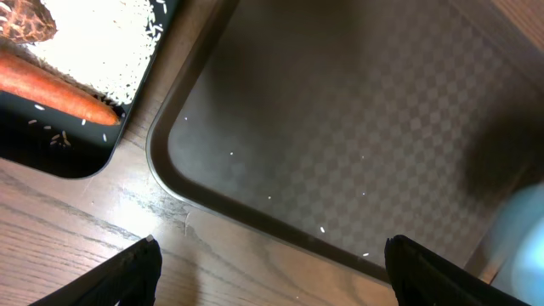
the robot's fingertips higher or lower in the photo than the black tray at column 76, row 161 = Lower
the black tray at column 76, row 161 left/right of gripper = Left
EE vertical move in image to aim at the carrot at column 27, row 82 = Up
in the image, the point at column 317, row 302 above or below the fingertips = Below
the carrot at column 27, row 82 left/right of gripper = Left
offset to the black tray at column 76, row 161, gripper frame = 15.2 cm left / 2.7 cm down / 11.6 cm forward
